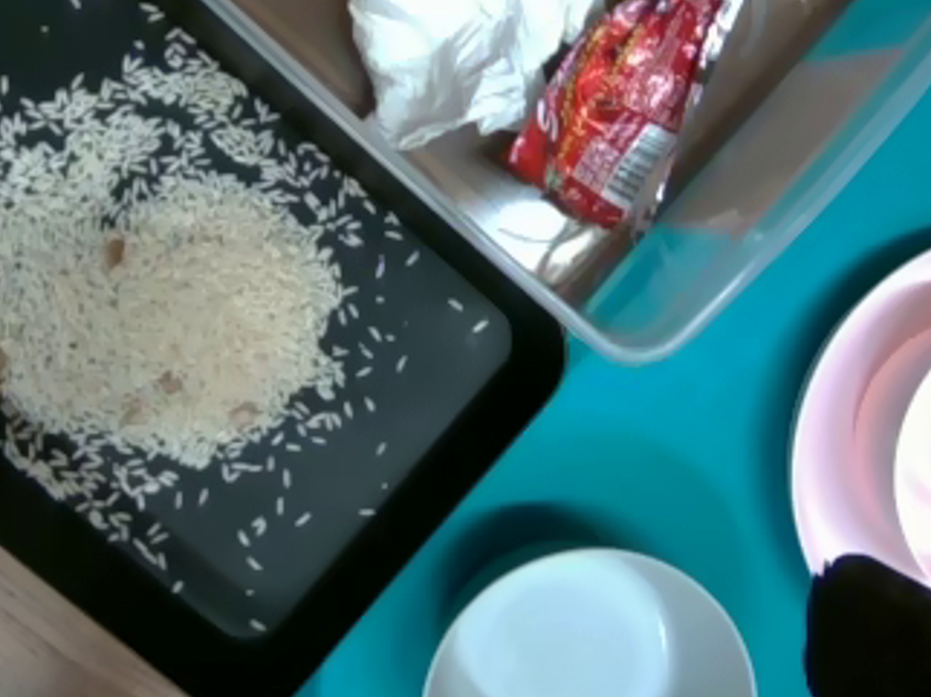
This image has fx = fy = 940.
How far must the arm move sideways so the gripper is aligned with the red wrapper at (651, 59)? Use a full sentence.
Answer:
Centering the tool tip on the red wrapper at (651, 59) calls for a sideways translation of 0.103 m to the right.
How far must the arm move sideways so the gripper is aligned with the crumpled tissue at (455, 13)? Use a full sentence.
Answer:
Centering the tool tip on the crumpled tissue at (455, 13) calls for a sideways translation of 0.031 m to the right.
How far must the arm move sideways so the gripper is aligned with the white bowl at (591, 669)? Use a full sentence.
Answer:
Centering the tool tip on the white bowl at (591, 669) calls for a sideways translation of 0.090 m to the right.
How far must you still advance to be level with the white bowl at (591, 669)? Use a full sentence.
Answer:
Looking down the gripper's axis, the fingertips are behind the white bowl at (591, 669) by 0.191 m.
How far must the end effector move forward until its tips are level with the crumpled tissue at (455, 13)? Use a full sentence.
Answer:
Only counting the approach direction, the crumpled tissue at (455, 13) is forward of the fingertip plane by 0.251 m.
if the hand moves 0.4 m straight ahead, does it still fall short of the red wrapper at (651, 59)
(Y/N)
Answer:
N
